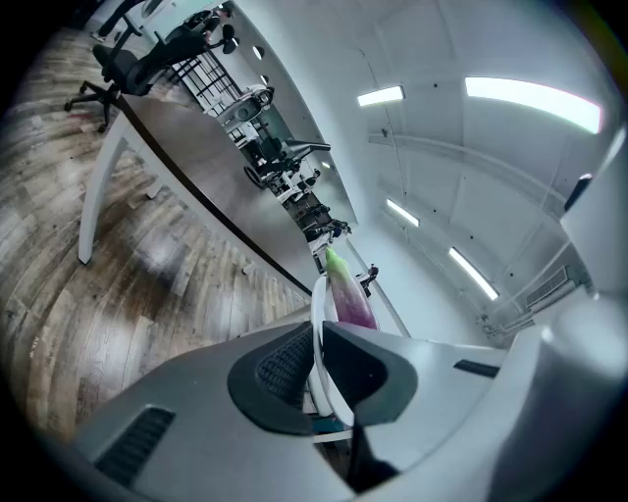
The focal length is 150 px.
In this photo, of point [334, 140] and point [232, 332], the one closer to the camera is point [232, 332].
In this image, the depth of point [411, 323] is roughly 3.10 meters.
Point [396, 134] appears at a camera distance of 2.63 meters.
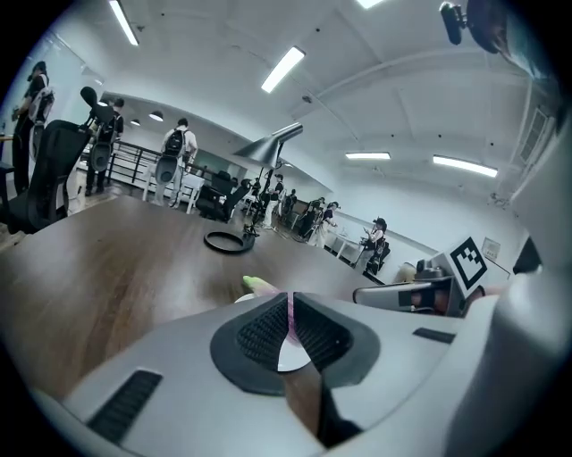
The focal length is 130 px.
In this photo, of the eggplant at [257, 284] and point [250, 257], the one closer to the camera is the eggplant at [257, 284].
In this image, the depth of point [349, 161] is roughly 4.20 meters.
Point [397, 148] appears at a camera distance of 2.52 meters.
